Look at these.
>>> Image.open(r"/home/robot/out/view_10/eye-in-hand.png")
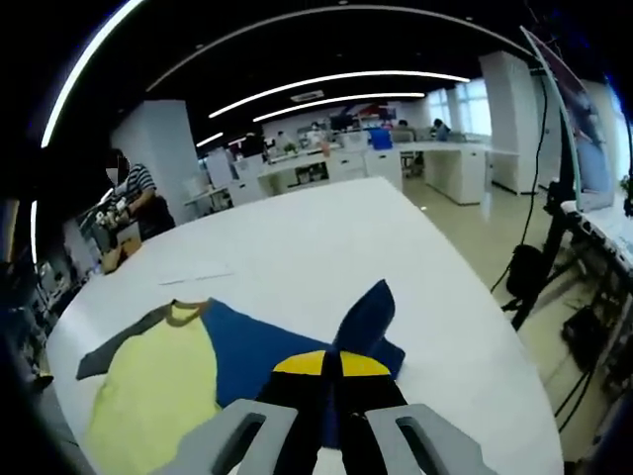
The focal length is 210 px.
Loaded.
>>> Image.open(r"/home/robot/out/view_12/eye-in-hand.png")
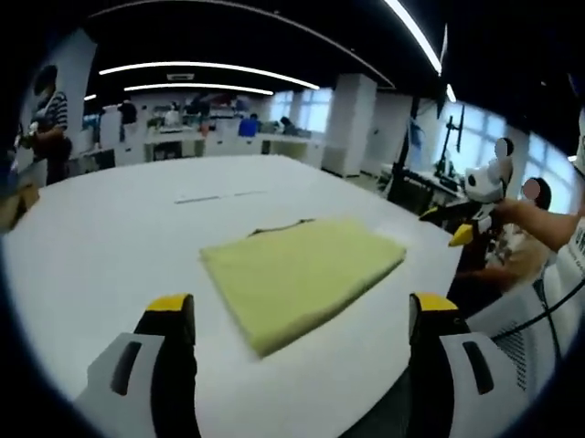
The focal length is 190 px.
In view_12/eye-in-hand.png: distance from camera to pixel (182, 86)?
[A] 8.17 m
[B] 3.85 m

B

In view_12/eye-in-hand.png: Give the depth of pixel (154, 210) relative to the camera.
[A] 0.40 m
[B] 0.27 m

A

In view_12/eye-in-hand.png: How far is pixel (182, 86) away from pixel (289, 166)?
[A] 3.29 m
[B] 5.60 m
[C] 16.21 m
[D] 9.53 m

B

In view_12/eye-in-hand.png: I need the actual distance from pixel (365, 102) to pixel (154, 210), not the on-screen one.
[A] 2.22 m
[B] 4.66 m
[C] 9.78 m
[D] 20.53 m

B

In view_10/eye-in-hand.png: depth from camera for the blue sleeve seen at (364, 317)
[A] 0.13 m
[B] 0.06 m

A

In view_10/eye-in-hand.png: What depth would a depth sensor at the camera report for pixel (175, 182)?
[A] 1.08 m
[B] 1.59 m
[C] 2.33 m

C

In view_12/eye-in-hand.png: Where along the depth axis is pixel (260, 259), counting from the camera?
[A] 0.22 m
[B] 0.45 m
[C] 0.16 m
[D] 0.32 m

D

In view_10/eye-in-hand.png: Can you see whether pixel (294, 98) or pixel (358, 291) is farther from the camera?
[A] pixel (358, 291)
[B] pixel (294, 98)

B

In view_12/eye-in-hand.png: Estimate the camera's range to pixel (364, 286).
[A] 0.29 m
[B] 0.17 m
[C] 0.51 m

A

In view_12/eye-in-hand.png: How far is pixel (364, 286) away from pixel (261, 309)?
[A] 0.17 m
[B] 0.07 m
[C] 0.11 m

A

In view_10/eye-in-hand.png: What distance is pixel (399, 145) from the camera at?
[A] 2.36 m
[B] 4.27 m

A

